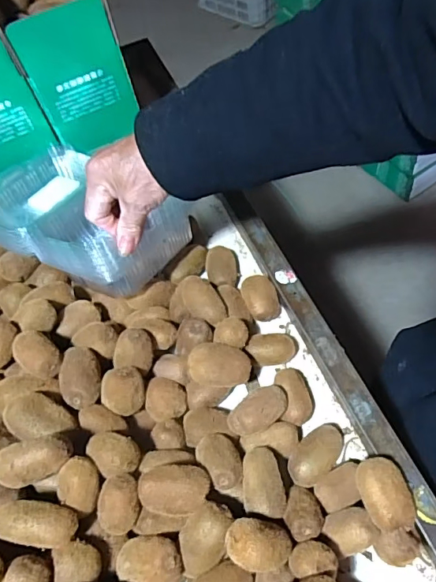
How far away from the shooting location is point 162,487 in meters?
0.404

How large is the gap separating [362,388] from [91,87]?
52.7 centimetres

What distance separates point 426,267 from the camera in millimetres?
1445

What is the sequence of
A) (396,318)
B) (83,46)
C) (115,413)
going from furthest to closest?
(396,318)
(83,46)
(115,413)

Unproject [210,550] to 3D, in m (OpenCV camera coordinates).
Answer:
(-0.005, 0.236, 0.390)

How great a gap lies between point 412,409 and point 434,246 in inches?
45.04

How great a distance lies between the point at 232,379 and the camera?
0.492m

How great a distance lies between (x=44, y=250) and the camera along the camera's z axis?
0.561m

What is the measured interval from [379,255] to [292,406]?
45.35 inches

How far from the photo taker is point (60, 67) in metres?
0.654

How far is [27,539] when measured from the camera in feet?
1.271

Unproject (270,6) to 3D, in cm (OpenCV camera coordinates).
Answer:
(23.0, -111.0, 205.4)

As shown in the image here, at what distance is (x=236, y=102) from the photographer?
41.0 centimetres

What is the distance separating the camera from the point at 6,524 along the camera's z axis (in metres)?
0.387

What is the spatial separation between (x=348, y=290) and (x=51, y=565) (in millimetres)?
1235

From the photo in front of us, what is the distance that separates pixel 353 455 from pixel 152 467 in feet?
0.706

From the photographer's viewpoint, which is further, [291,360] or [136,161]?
[291,360]

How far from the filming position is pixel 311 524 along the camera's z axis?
0.396m

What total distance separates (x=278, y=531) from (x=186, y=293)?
291mm

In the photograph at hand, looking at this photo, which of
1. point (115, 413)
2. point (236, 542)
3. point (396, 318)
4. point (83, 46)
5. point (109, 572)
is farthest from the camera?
point (396, 318)

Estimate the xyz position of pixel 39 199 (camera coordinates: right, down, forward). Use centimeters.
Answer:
(-23.2, -11.1, 66.9)

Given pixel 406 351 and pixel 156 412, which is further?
pixel 406 351
